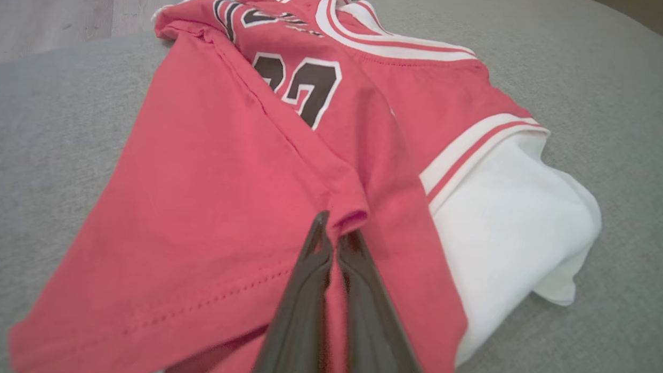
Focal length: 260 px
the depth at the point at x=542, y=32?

Around 0.260 m

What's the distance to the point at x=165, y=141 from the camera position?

Around 0.135 m

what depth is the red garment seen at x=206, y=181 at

Around 0.124 m

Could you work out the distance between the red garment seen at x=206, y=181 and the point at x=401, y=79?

Around 0.138 m

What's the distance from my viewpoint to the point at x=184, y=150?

Around 0.132 m

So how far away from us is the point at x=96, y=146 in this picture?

Around 0.141 m

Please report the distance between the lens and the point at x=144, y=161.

Around 0.128 m

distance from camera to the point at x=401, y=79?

Around 0.177 m

